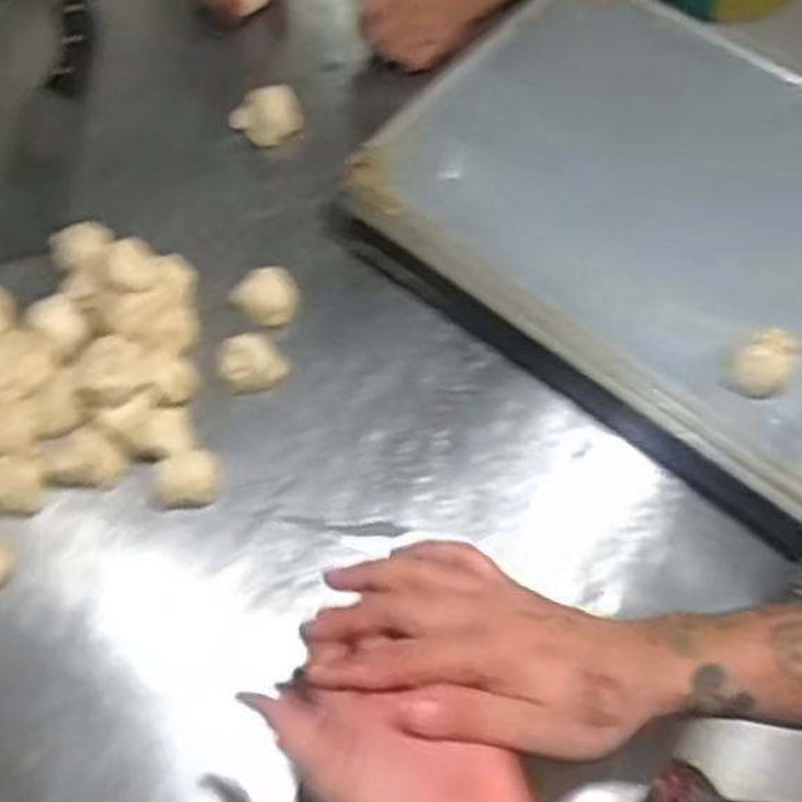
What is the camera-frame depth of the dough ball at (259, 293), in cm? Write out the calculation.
Edges: (228, 297), (300, 297)
Physical size across the line of sight ≈ 5.7 cm
Size in pixels = 300 − 228 = 72 px
Focal length ≈ 920 px
Depth = focal length × physical size / size in pixels = 920 × 5.7 / 72 = 72.8 cm
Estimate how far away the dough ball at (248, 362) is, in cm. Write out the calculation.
Edges: (215, 366), (289, 366)
Physical size across the line of sight ≈ 5.6 cm
Size in pixels = 289 − 215 = 74 px
Depth = focal length × physical size / size in pixels = 920 × 5.6 / 74 = 69.6 cm
